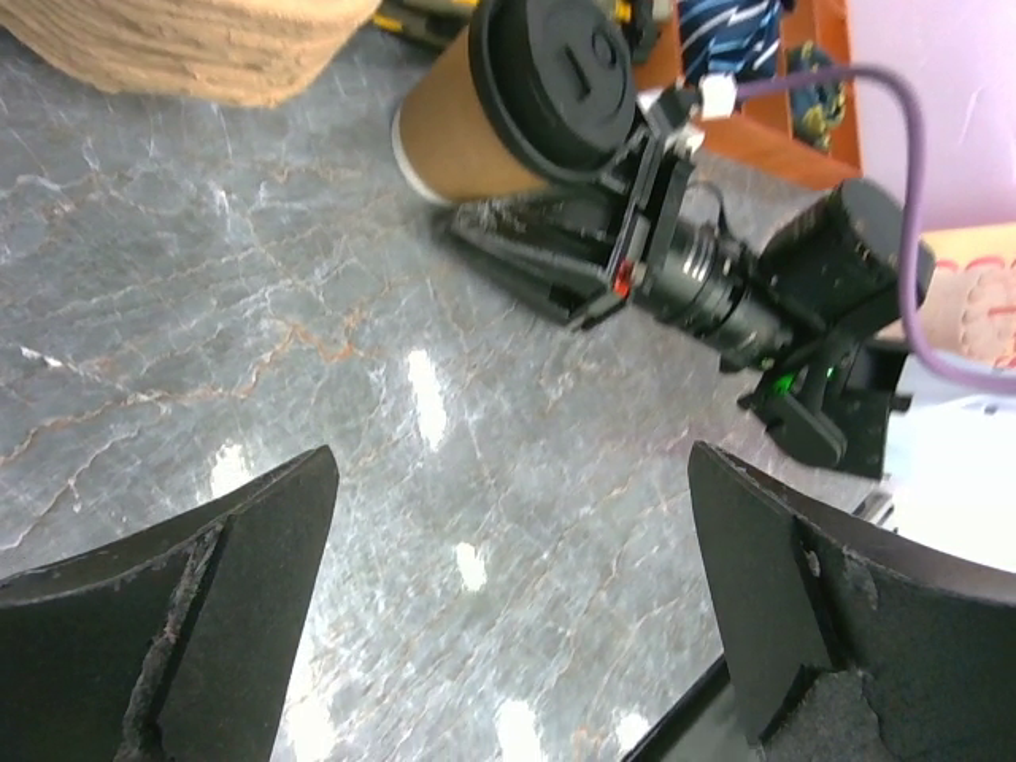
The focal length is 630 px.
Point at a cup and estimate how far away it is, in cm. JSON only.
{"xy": [524, 107], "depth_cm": 24.6}
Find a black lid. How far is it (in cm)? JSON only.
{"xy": [548, 59], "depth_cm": 24.2}
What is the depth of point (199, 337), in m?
0.249
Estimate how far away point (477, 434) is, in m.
0.340
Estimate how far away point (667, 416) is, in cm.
46.0
